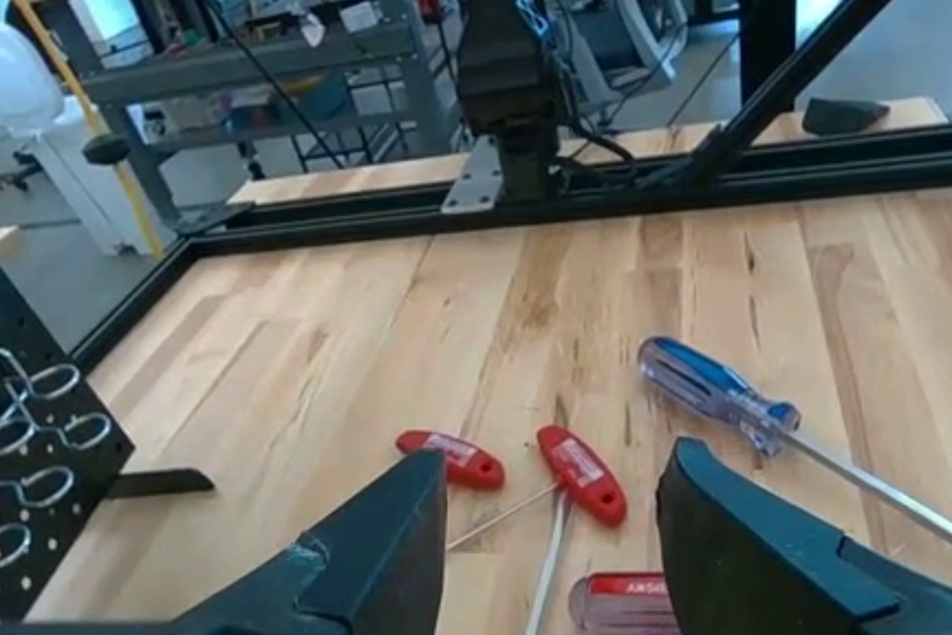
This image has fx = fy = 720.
If the gripper pulled the blue handle at x=697, y=380 sideways toward itself, which way would the blue handle at x=697, y=380 slide, left or right, from the camera's view? Answer: left
If you slide a sheet of paper up over the printed photo from its bottom edge, which of the blue handle at x=697, y=380 or the red handle at x=585, y=477 gets hidden first? Answer: the red handle
